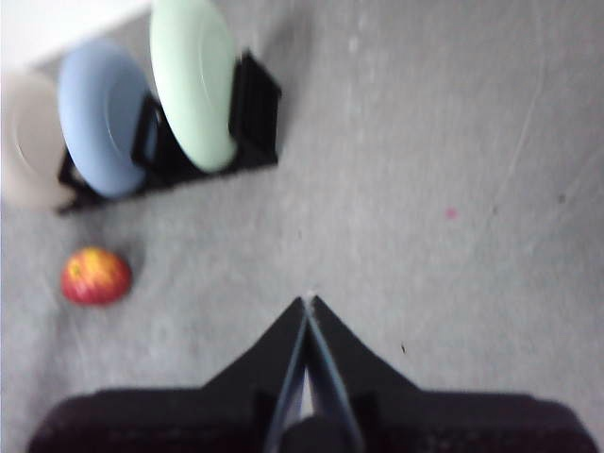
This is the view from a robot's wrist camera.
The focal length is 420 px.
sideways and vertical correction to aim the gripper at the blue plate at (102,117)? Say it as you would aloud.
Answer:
Left: twenty-two centimetres / up: one centimetre
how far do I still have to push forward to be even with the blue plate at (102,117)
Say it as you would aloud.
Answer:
Thirty-six centimetres
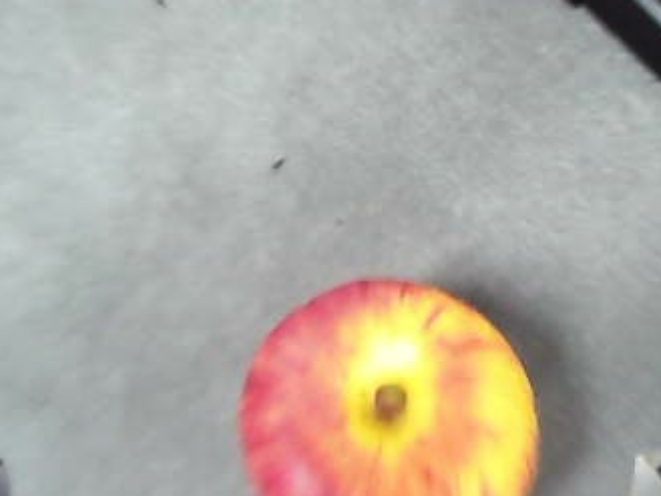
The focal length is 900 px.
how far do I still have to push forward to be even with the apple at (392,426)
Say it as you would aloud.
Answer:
Six centimetres
